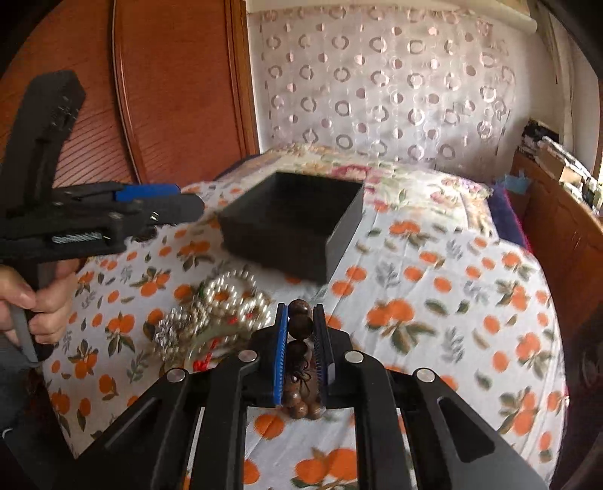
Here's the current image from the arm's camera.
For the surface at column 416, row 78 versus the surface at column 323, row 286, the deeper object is the surface at column 416, row 78.
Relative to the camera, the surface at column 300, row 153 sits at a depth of 50.7 inches.
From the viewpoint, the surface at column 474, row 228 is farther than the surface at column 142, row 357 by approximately 21.5 inches.
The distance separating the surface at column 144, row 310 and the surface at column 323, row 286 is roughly 7.8 inches.
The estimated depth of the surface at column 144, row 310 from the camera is 8.2 inches.
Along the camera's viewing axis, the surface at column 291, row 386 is 4.6 inches out.
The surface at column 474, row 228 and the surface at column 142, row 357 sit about 39.7 inches from each other.
